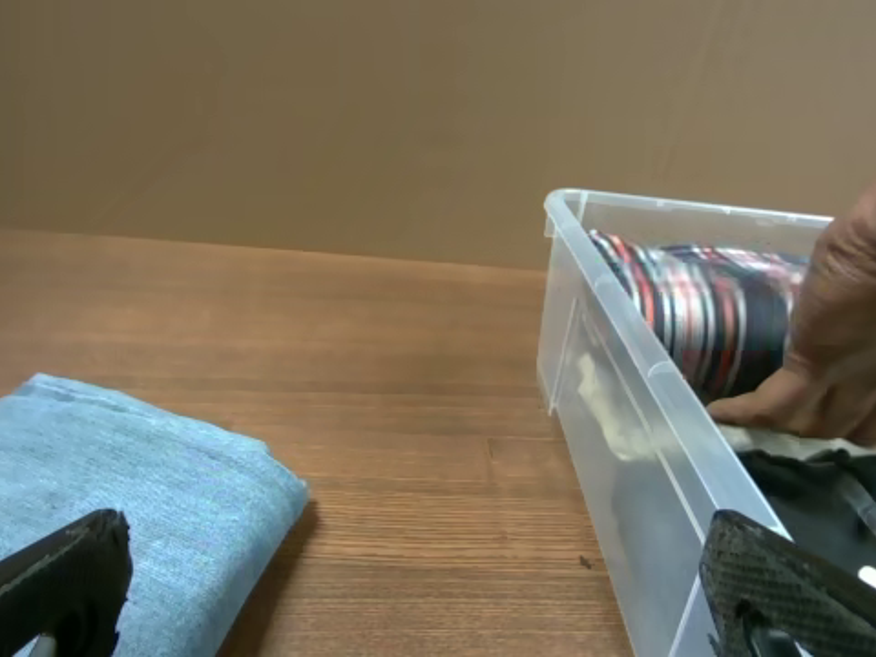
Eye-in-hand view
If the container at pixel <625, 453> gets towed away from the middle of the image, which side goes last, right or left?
left
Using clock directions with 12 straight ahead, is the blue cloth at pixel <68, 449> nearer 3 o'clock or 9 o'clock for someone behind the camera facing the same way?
9 o'clock
